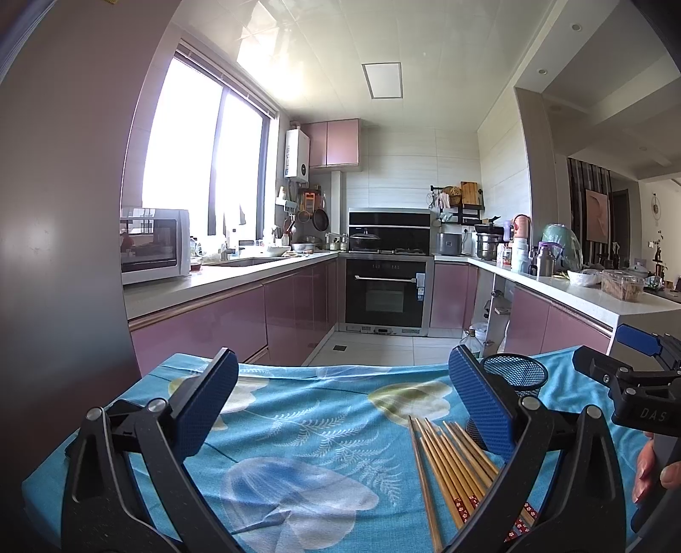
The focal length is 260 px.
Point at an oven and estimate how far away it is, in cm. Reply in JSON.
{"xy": [386, 290], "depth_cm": 247.3}
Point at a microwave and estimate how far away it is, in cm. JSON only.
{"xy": [152, 237], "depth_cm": 71.0}
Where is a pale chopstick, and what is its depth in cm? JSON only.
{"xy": [424, 486], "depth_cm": 18.5}
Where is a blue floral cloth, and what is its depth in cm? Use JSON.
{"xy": [306, 457], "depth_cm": 23.8}
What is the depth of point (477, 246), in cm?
209.6
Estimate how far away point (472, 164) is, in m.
2.59
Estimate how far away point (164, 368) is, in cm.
37.6
